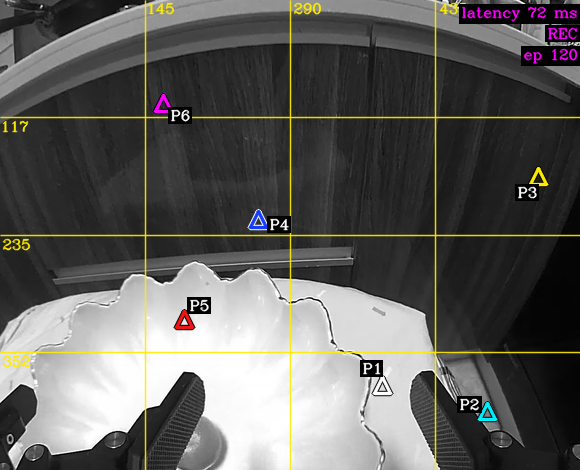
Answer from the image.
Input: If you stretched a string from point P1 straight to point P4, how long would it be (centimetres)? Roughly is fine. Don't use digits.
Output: thirty centimetres
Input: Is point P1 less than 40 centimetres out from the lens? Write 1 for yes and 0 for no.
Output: 1
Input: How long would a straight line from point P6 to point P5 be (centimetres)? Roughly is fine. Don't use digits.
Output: twenty-seven centimetres
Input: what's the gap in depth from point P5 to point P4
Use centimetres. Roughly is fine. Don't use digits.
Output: nineteen centimetres
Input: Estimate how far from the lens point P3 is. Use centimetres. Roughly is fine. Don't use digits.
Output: forty-two centimetres
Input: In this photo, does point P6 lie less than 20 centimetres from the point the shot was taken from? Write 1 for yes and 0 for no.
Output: 0
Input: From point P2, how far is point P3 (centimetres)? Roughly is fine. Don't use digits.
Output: sixty-two centimetres
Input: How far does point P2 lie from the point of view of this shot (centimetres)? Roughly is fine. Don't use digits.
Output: sixty-one centimetres
